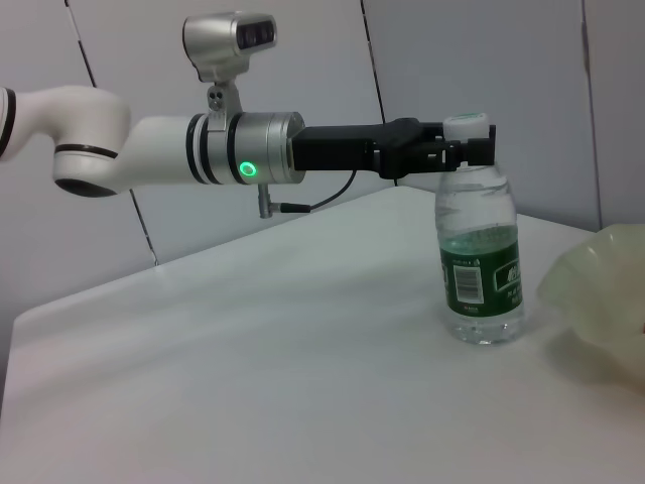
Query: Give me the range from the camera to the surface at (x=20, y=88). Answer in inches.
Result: Approx. 30.1 in.
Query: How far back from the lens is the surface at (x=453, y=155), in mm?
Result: Approx. 439 mm.
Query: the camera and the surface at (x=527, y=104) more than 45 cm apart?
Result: Yes.
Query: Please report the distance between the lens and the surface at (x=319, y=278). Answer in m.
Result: Approx. 0.695 m.
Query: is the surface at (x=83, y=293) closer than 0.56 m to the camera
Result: No.
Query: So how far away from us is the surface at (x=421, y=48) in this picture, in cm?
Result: Approx. 82.3 cm.
